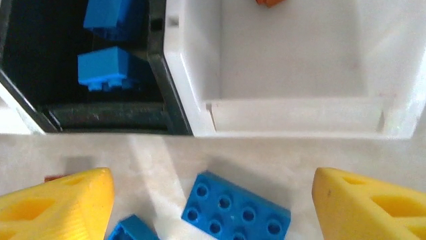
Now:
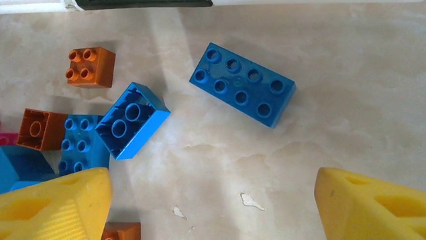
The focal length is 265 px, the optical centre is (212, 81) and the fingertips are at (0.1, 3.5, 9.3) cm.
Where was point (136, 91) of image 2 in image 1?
[124, 231]
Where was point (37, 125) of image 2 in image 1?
out of view
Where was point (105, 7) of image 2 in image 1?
[77, 132]
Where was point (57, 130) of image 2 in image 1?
out of view
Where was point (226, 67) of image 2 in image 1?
[218, 205]
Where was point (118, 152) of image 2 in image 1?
out of view
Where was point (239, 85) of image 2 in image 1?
[235, 227]
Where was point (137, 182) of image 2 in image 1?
out of view
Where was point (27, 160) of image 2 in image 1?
out of view
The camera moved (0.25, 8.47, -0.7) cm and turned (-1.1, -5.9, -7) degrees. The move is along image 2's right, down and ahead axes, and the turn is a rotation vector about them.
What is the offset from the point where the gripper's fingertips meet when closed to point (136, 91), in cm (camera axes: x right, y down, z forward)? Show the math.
Same point in image 1: (124, 231)
Lens distortion: small
Corrected for the turn = (124, 231) rotated by (1.1, 5.9, 7) degrees = (138, 210)
Shift in y = 210 - 91 = 119 px
Pixels from centre = 210 - 81 = 129 px
Depth = (focal length · move down - pixels from centre · move ahead) / shift = (265 · 8.47 - 129 · (-0.7)) / 119 = (2244.55 - (-90.3)) / 119 = 2334.85 / 119 = 19.6 cm
Right of the camera = (x - centre x) · depth / focal length = (136 - 212) · 19.6 / 265 = -5.6 cm
Down from the camera = (y - centre y) · depth / focal length = (91 - 81) · 19.6 / 265 = 0.7 cm
From the fingertips = (right, down, depth) - fingertips = (-5.6, 0.7, 19.6) - (0.1, 3.5, 9.3) = (-5.7, -2.8, 10.3) cm
Between the fingers? no
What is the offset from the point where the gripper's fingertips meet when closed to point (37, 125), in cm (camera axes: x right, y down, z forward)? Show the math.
Same point in image 1: out of view, so can't triangulate
Estimated depth ≈ 22.6 cm
Right of the camera ≈ -15.1 cm
Down from the camera ≈ 3.8 cm
From the fingertips = (right, down, depth) - fingertips = (-15.1, 3.8, 22.6) - (0.1, 3.5, 9.3) = (-15.2, 0.3, 13.3) cm
Between the fingers? no
